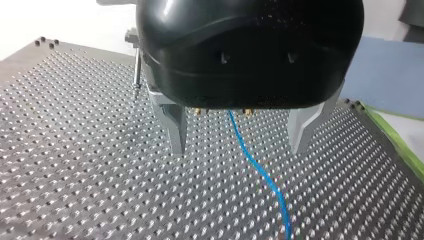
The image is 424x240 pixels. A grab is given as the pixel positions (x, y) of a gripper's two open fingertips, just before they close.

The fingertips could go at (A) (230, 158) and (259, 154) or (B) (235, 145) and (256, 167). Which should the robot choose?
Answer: A

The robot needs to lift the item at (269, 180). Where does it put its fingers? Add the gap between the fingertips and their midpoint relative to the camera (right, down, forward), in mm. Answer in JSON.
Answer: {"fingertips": [[232, 148], [250, 147]], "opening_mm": 34, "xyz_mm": [45, 36, 505]}

